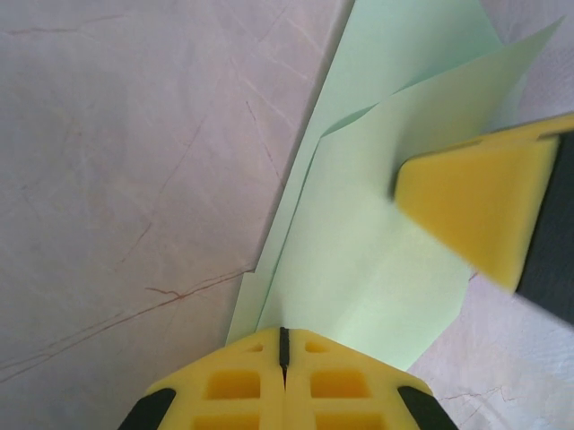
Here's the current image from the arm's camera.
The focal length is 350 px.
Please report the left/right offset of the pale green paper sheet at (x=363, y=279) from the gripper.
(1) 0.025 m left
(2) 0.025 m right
(2)
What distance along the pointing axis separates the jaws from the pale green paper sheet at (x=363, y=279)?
0.021 m
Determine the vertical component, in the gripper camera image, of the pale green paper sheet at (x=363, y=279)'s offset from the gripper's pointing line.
0.007 m up
